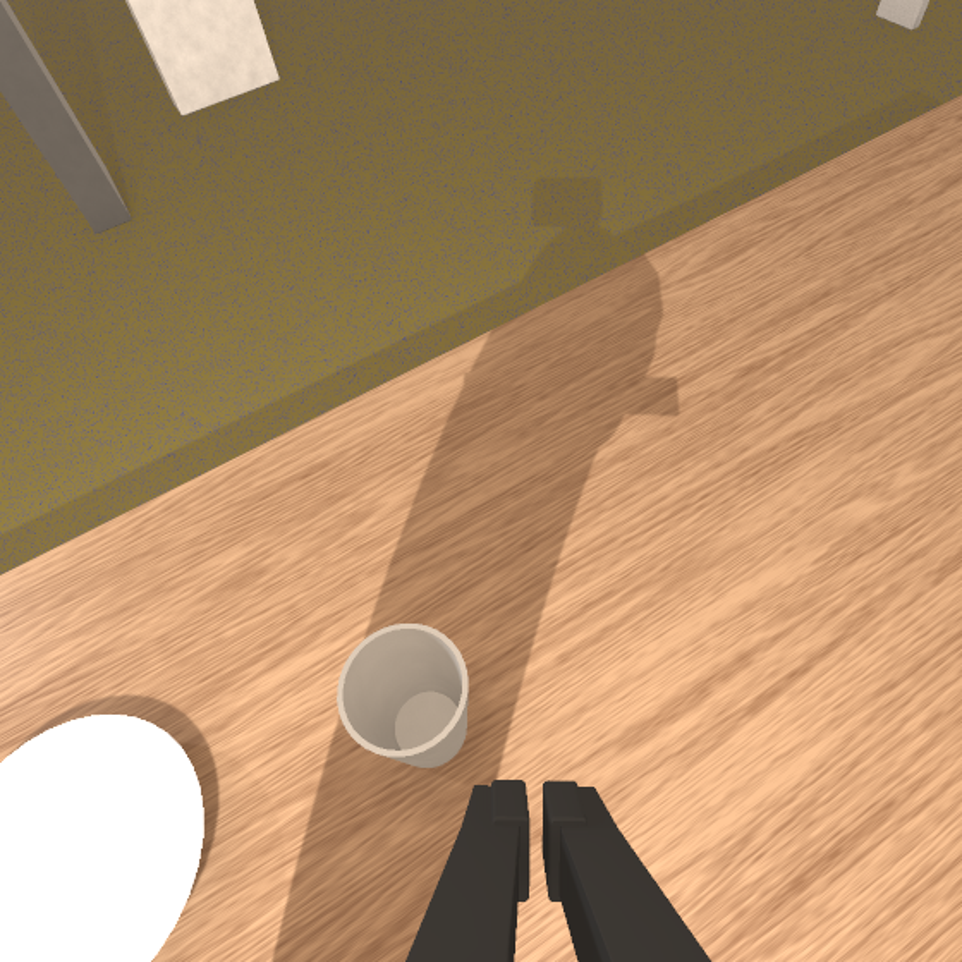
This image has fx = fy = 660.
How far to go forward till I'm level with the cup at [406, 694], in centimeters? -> To be level with the cup at [406, 694], the gripper must still advance 26.9 cm.
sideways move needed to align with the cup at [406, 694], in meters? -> Seen from the wrist camera, the cup at [406, 694] is offset from the fingertips by 0.061 m left.
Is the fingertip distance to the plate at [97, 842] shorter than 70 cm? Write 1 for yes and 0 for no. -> 1
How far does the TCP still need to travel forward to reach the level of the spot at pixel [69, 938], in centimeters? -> Along where the gripper points, the separation between its tips and the spot at pixel [69, 938] is 21.3 cm.
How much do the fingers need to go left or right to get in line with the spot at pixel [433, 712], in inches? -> The off-center distance of the spot at pixel [433, 712] from the gripper centerline is 1.7 in left.
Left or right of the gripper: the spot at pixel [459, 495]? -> Compared with the jaws, the spot at pixel [459, 495] is off to the left.
